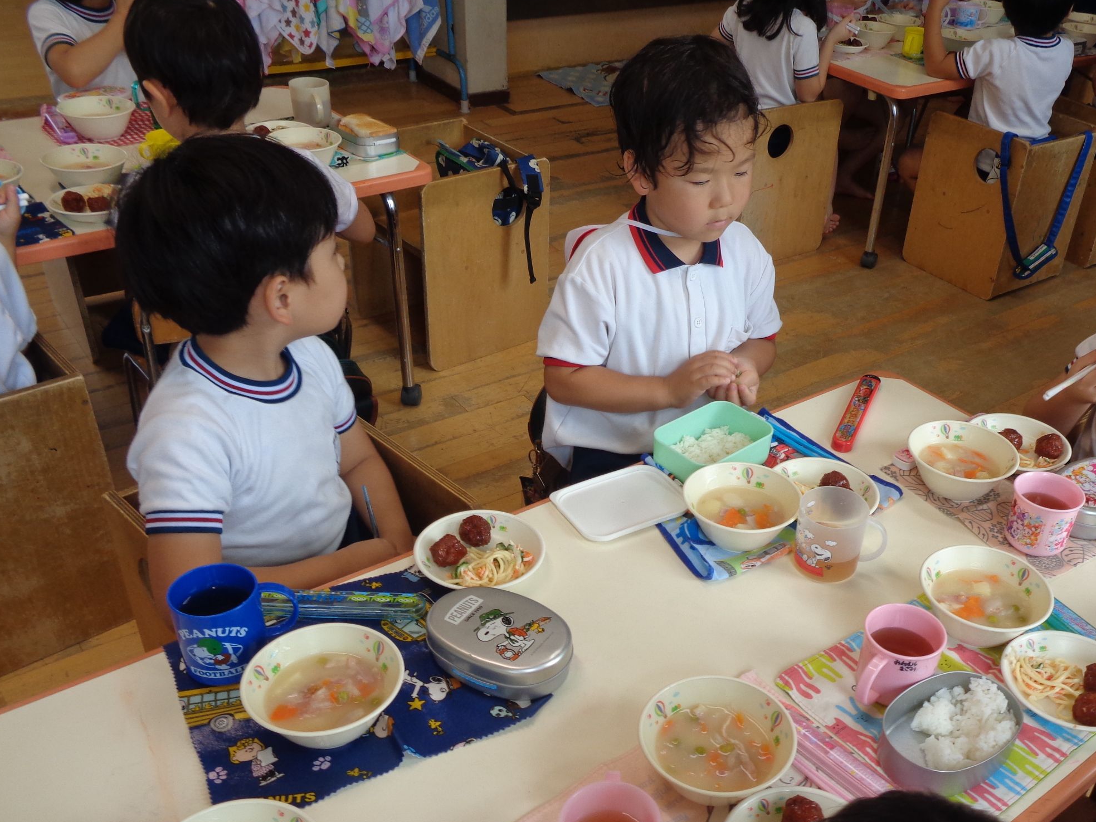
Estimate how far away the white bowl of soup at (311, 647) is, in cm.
109.1
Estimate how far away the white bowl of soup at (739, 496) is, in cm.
143.4
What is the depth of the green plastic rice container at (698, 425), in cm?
153.6
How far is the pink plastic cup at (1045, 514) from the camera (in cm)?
139.8
